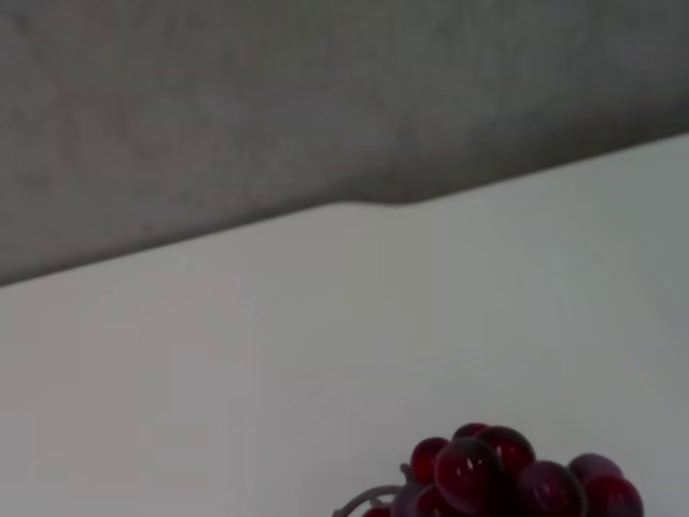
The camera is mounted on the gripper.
Query: Next, the distance between the point at (510, 289) and the point at (613, 189).
A: 17 cm
B: 7 cm
C: 26 cm
D: 11 cm
Result: D: 11 cm
Query: Next, the distance between the point at (258, 162) and the point at (310, 397).
A: 14 cm
B: 10 cm
Result: A: 14 cm
Query: Next, the distance between the point at (135, 262) and the point at (176, 50).
A: 3 cm
B: 7 cm
C: 14 cm
Result: C: 14 cm
Query: How far is the point at (510, 289) from me, looking through this camera?
A: 18 cm
B: 35 cm
Result: B: 35 cm
